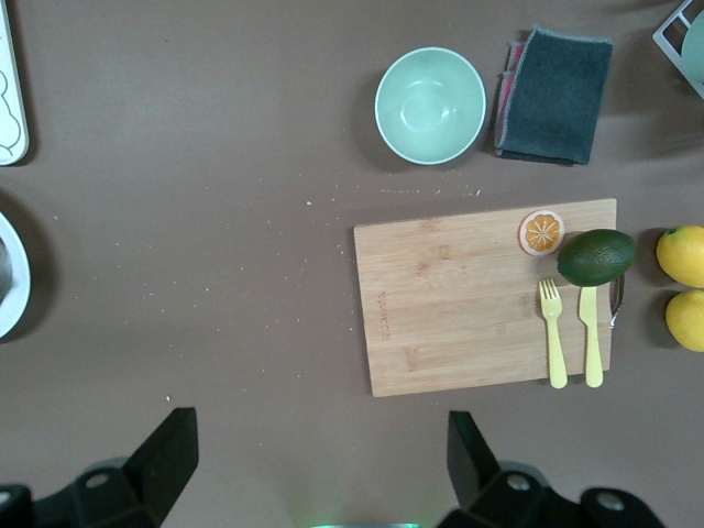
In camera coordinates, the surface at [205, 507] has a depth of 0.637 m.
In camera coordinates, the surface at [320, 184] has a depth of 0.527 m.
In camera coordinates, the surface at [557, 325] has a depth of 0.558 m.
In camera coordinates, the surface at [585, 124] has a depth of 0.497 m.
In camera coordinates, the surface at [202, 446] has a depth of 0.612 m.
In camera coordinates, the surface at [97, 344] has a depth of 0.573 m.
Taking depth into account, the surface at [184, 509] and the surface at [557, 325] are 0.605 m apart.
